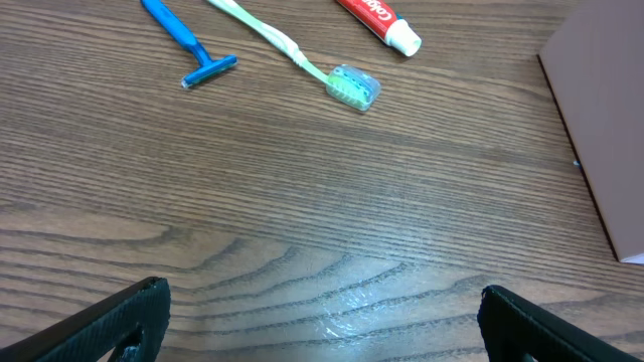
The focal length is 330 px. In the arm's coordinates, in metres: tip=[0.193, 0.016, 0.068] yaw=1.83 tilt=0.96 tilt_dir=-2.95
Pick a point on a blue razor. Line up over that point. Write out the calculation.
Blue razor: at (211, 66)
Going straight down, the gripper lands at: (305, 324)
Gap right in the picture ≈ -0.072 m
Gap up in the picture ≈ 0.165 m
Picture right, in the arm's axes = (cos(yaw), sin(yaw)) = (cos(1.83), sin(1.83)) = (-0.256, 0.967)
Picture up, in the arm's axes = (-sin(yaw), cos(yaw)) = (-0.967, -0.256)
Move = gap right × picture right + gap up × picture up = -0.072 × (-0.256, 0.967) + 0.165 × (-0.967, -0.256) = (-0.141, -0.112) m
Target = tip + move = (0.193, 0.016) + (-0.141, -0.112) = (0.052, -0.096) m
Length of the move = √((-0.141)² + (-0.112)²) = 0.180 m
Already lined up (within 0.02 m)? 0.180 ≥ 0.02, so no
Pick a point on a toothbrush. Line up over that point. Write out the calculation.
Toothbrush: at (352, 85)
Going straight down, the gripper lands at: (305, 324)
Gap right in the picture ≈ 0.027 m
Gap up in the picture ≈ 0.154 m
Picture right, in the arm's axes = (cos(yaw), sin(yaw)) = (cos(1.83), sin(1.83)) = (-0.256, 0.967)
Picture up, in the arm's axes = (-sin(yaw), cos(yaw)) = (-0.967, -0.256)
Move = gap right × picture right + gap up × picture up = 0.027 × (-0.256, 0.967) + 0.154 × (-0.967, -0.256) = (-0.156, -0.013) m
Target = tip + move = (0.193, 0.016) + (-0.156, -0.013) = (0.037, 0.003) m
Length of the move = √((-0.156)² + (-0.013)²) = 0.157 m
Already lined up (within 0.02 m)? 0.157 ≥ 0.02, so no
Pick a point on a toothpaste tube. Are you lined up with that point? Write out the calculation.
Toothpaste tube: at (396, 30)
Going straight down, the gripper lands at: (305, 324)
Gap right in the picture ≈ 0.065 m
Gap up in the picture ≈ 0.213 m
Picture right, in the arm's axes = (cos(yaw), sin(yaw)) = (cos(1.83), sin(1.83)) = (-0.256, 0.967)
Picture up, in the arm's axes = (-sin(yaw), cos(yaw)) = (-0.967, -0.256)
Move = gap right × picture right + gap up × picture up = 0.065 × (-0.256, 0.967) + 0.213 × (-0.967, -0.256) = (-0.223, 0.008) m
Target = tip + move = (0.193, 0.016) + (-0.223, 0.008) = (-0.030, 0.024) m
Length of the move = √((-0.223)² + 0.008²) = 0.223 m
Lined up (within 0.02 m)? 0.223 ≥ 0.02, so no
